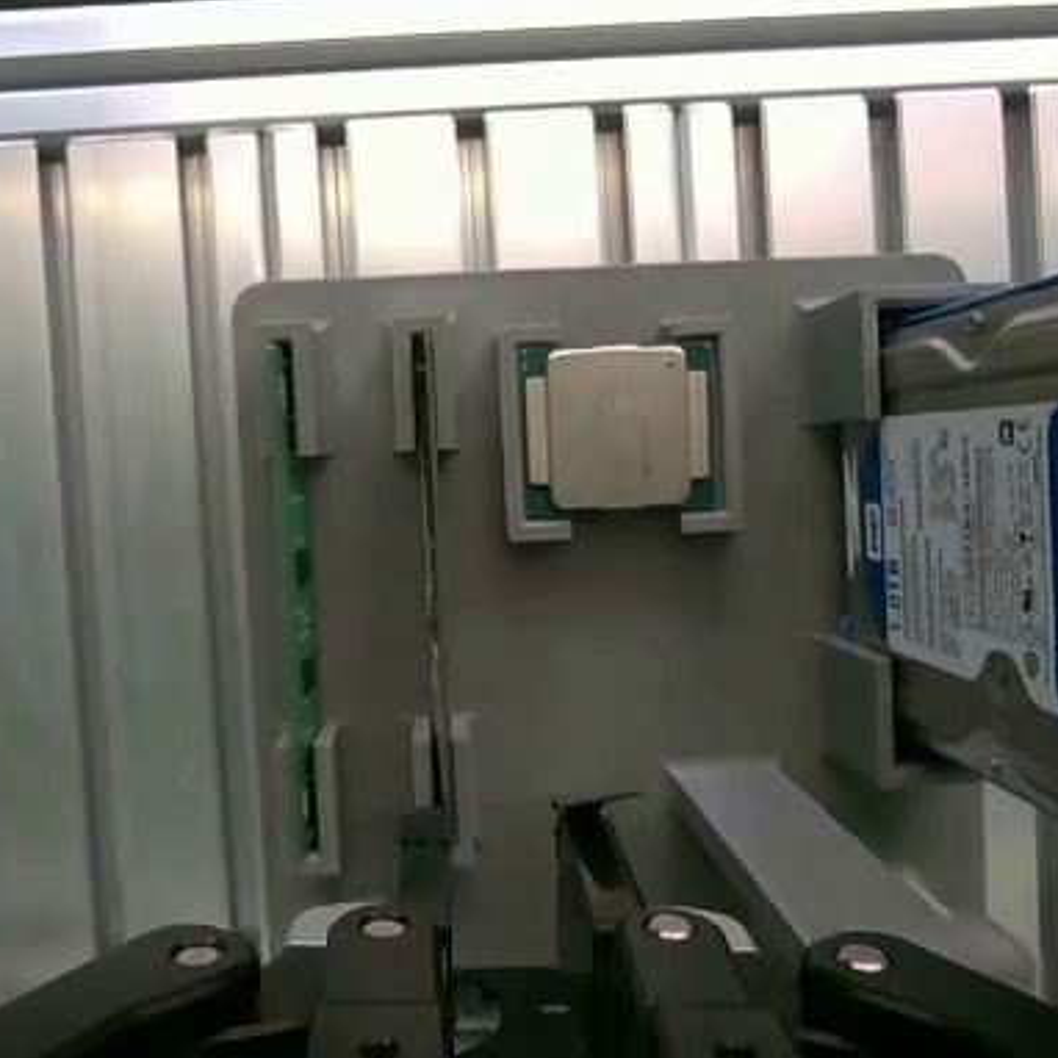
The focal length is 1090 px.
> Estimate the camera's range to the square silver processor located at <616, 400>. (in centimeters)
around 29.3 centimeters
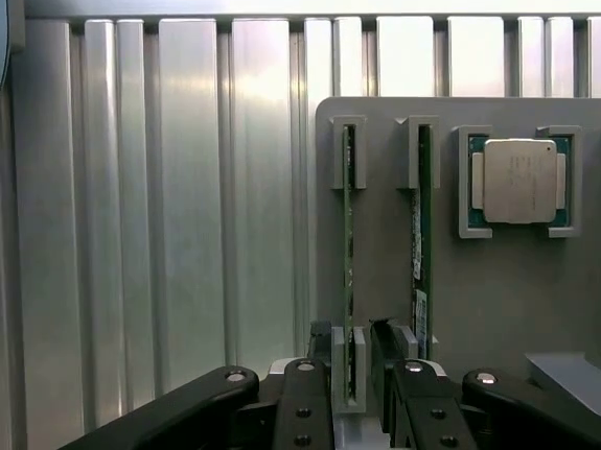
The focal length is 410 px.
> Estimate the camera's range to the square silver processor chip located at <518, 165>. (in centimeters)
around 20.8 centimeters
